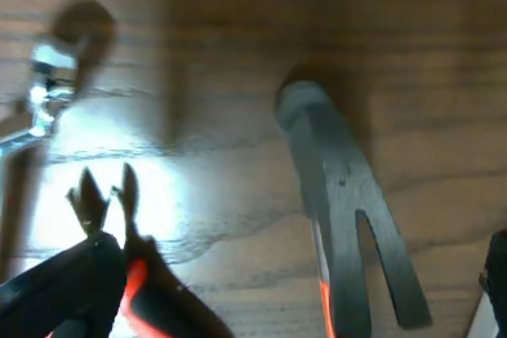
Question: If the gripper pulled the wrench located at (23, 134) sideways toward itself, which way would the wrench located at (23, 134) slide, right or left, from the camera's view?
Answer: right

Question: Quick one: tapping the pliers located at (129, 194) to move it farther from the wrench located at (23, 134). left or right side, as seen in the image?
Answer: left

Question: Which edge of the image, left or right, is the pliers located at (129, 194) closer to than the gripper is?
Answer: left

